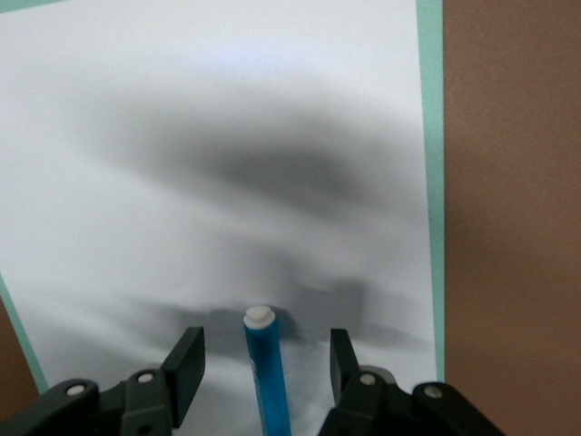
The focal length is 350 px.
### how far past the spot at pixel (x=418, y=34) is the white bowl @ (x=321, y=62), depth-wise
I can't see the white bowl here.

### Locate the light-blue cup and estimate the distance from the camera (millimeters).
The camera can't see the light-blue cup from here.

